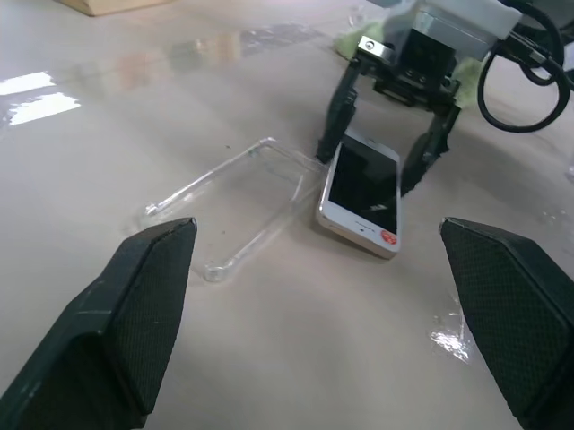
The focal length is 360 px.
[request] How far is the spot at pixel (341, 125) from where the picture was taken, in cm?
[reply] Roughly 23.9 cm.
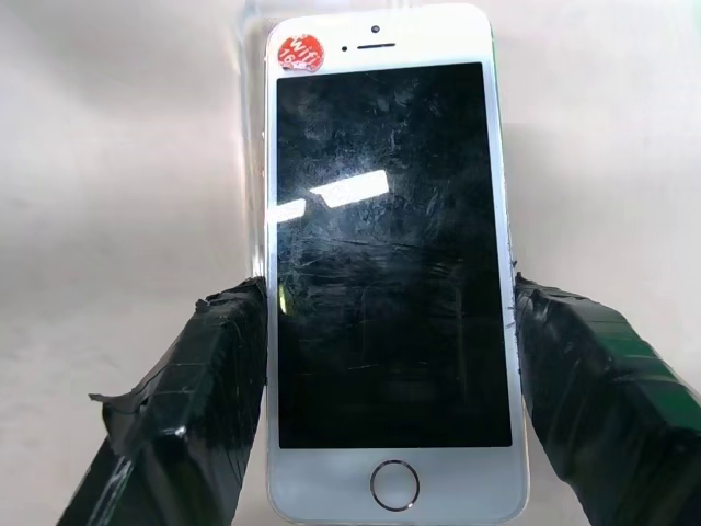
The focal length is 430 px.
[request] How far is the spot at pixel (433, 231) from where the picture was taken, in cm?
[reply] Roughly 9.3 cm.
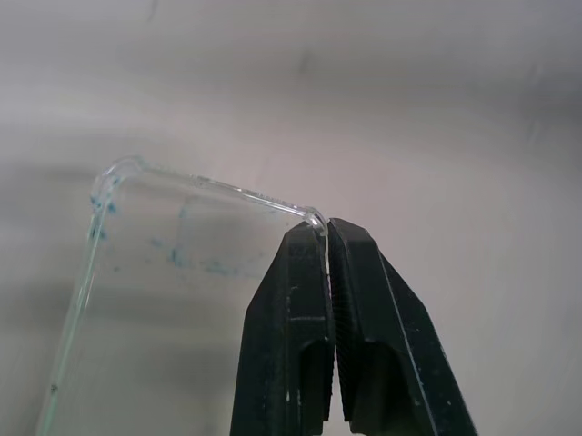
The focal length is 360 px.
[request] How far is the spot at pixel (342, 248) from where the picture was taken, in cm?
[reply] Roughly 7.6 cm.
